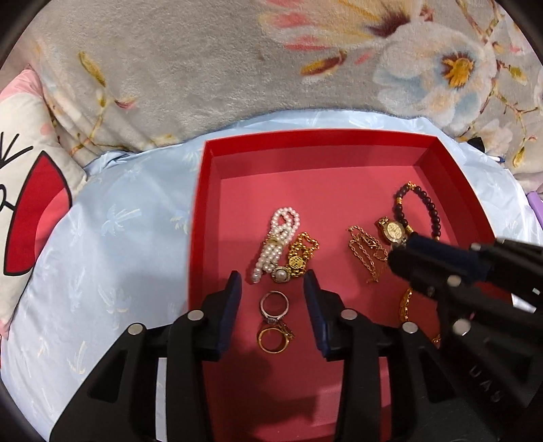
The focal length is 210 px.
Question: Tell me how far it is between the grey floral blanket at (204, 68) and the blue sheet at (112, 238). Give it in centimetres.
Answer: Straight line: 21.1 centimetres.

Question: The spot at (261, 390) — depth, in centimetres?
Answer: About 10.7 centimetres from the camera.

Question: please estimate depth for the grey floral blanket at (204, 68)
Give it in centimetres.
Answer: 18.4 centimetres or so.

Question: What distance separates the spot at (122, 146) from the shallow red tray at (305, 138), in centimetres?
Answer: ~29.7 centimetres

